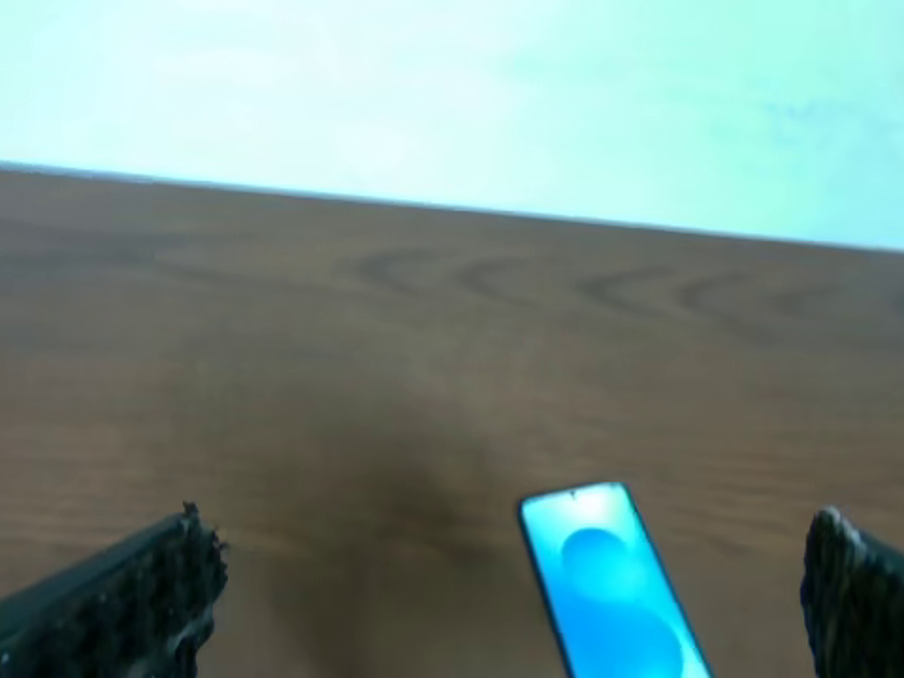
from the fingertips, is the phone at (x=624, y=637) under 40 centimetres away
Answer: Yes.
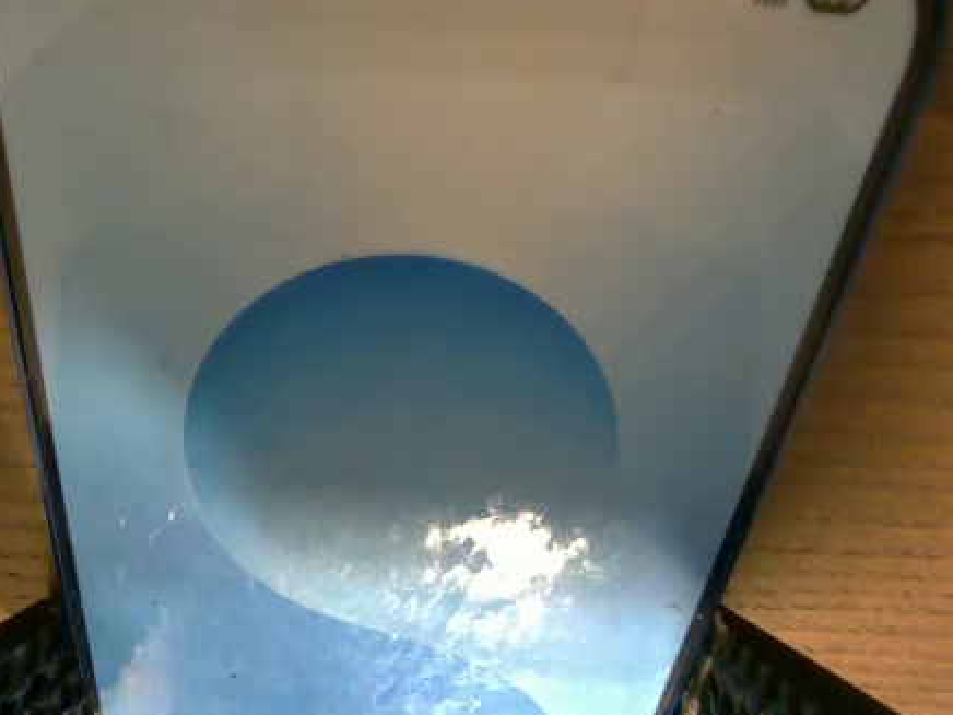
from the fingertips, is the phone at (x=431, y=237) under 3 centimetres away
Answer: No.
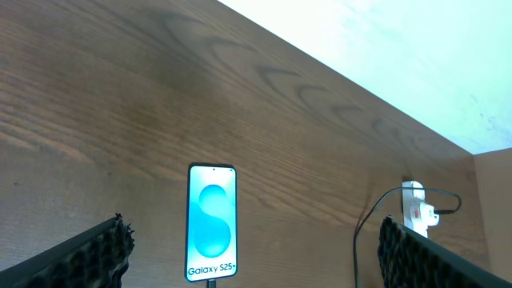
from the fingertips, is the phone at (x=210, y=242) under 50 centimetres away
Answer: Yes.
